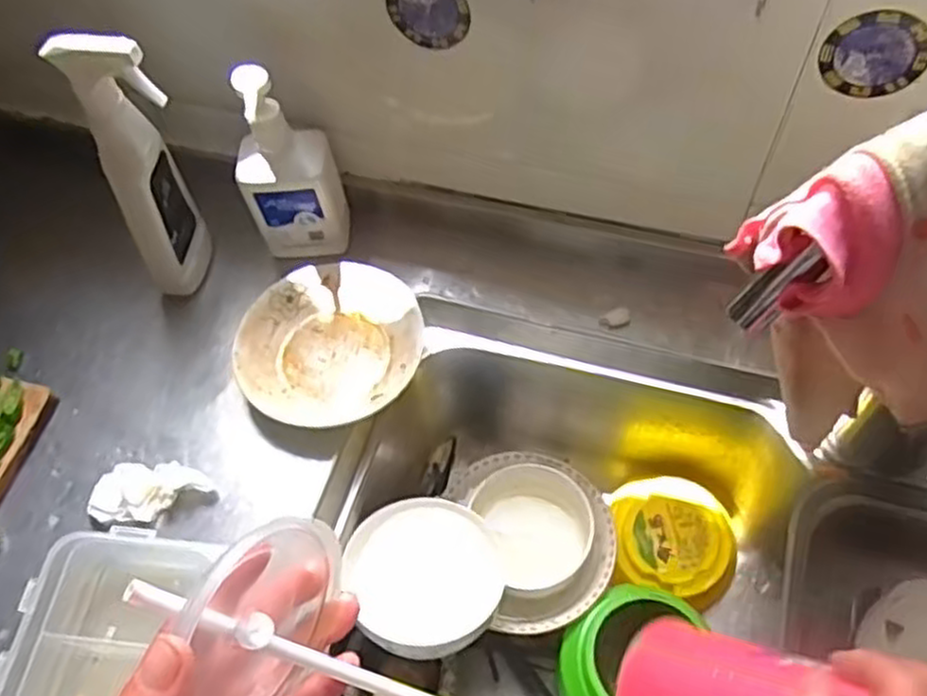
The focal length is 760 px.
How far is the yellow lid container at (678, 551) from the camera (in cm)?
79.4
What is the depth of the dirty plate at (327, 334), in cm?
70.5
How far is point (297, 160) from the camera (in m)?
0.664
